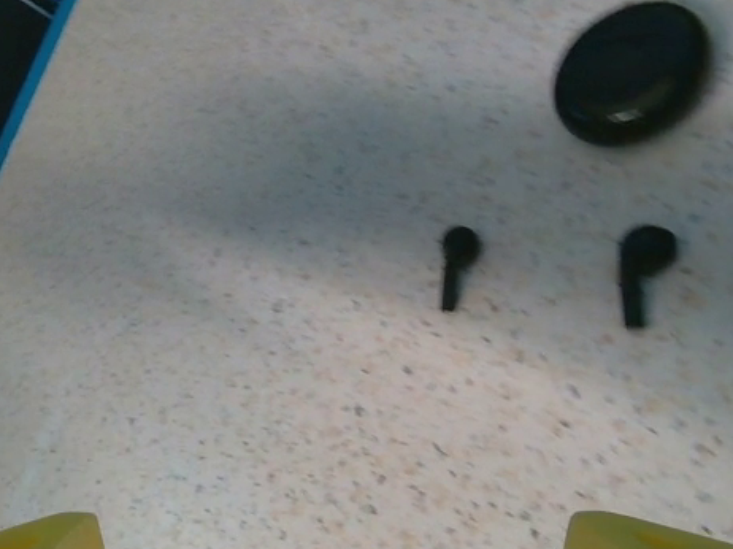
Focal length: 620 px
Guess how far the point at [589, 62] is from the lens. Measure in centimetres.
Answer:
21.9 cm
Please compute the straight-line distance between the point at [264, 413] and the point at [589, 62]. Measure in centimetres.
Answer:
18.9 cm
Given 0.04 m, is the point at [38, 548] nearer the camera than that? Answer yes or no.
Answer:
no
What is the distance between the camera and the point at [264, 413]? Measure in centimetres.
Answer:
27.6 cm
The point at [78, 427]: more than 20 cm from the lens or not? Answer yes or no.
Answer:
yes
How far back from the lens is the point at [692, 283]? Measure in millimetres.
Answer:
192 mm
